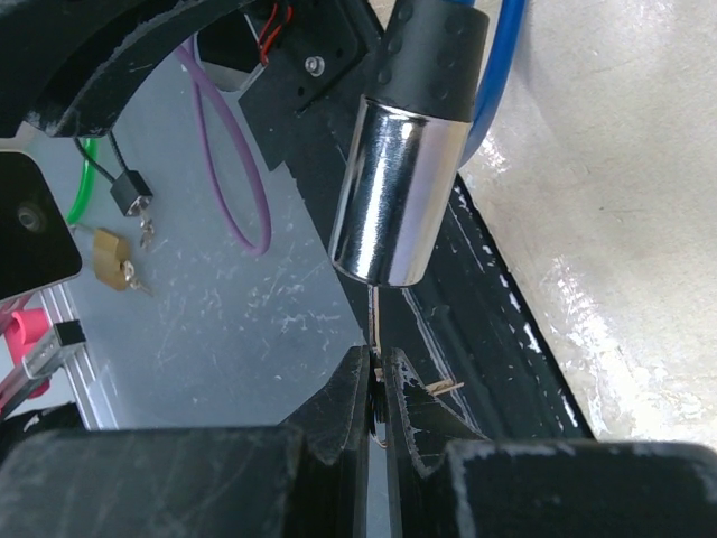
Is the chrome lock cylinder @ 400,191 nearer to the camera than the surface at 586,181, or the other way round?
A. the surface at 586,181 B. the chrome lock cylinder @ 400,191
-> B
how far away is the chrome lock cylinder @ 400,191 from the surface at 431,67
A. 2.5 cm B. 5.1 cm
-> A
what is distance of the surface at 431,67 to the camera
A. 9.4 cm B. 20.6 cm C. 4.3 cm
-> A
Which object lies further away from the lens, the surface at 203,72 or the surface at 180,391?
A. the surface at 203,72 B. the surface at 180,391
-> B
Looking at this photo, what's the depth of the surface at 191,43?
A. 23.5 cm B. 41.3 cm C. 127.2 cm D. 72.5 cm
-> B
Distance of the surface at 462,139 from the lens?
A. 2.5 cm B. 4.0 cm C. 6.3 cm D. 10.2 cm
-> D
